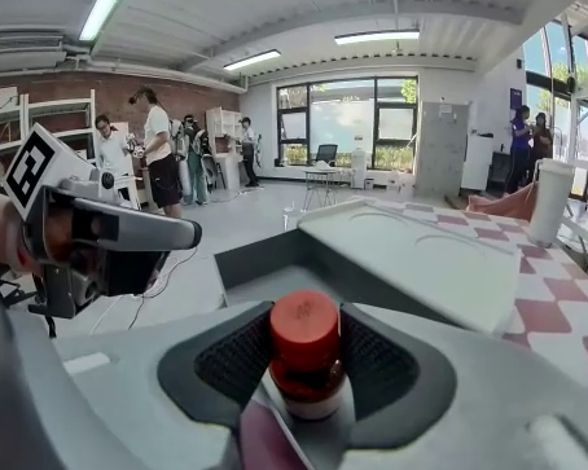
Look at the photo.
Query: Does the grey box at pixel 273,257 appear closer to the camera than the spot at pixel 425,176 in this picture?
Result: yep
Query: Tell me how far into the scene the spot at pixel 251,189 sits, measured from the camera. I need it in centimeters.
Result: approximately 443.2 centimeters
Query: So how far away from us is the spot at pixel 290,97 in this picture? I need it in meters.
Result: approximately 4.283 meters
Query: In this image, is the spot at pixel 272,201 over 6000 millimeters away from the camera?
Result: nope
